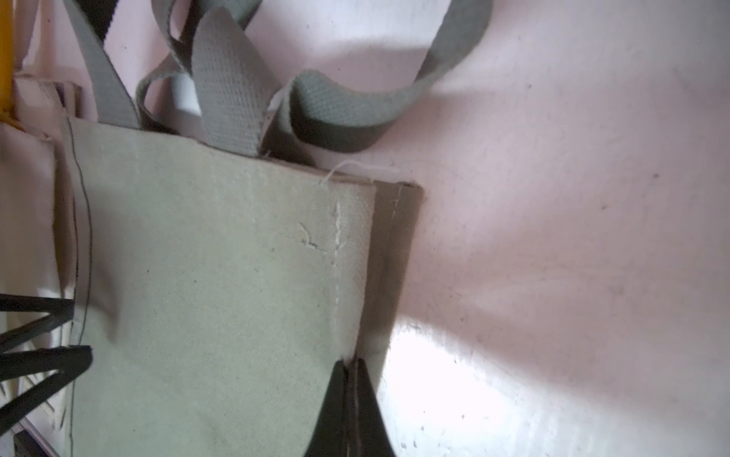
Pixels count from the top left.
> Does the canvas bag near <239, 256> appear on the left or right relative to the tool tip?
left
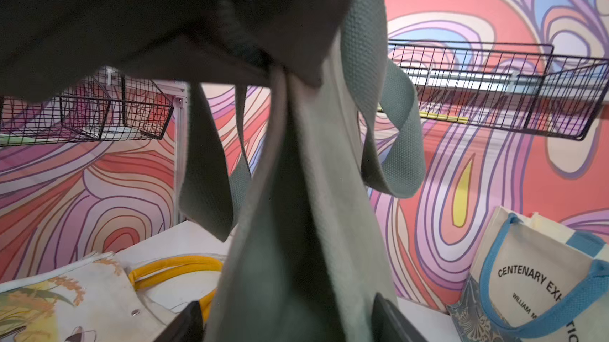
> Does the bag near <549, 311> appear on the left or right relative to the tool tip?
right
